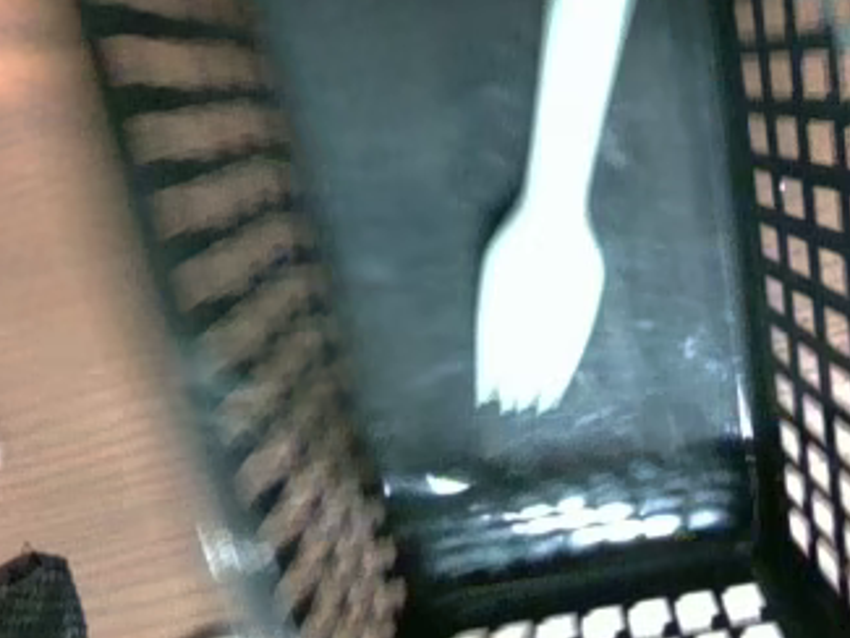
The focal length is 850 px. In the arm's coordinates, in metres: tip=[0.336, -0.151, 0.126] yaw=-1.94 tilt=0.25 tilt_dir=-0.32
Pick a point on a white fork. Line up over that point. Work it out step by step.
White fork: at (542, 265)
Where the gripper would land: (466, 324)
Gap right in the picture ≈ 0.019 m
Gap up in the picture ≈ 0.017 m
Picture right, in the arm's axes = (cos(yaw), sin(yaw)) = (cos(-1.94), sin(-1.94)) = (-0.361, -0.933)
Picture up, in the arm's axes = (-sin(yaw), cos(yaw)) = (0.933, -0.361)
Move = gap right × picture right + gap up × picture up = 0.019 × (-0.361, -0.933) + 0.017 × (0.933, -0.361) = (0.009, -0.024) m
New position = tip + move = (0.336, -0.151) + (0.009, -0.024) = (0.345, -0.175) m
Length of the move = √(0.009² + (-0.024)²) = 0.026 m
Lined up before moving (within 0.02 m)? 0.026 ≥ 0.02, so no
